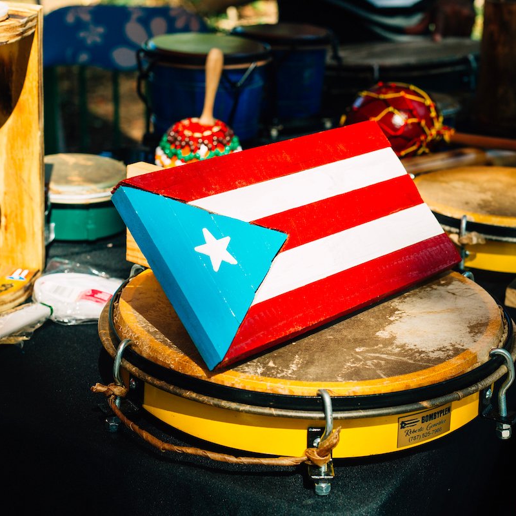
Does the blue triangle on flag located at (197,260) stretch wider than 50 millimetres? Yep.
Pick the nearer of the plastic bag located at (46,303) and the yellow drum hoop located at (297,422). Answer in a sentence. The nearer to the camera, of the plastic bag located at (46,303) and the yellow drum hoop located at (297,422), is the yellow drum hoop.
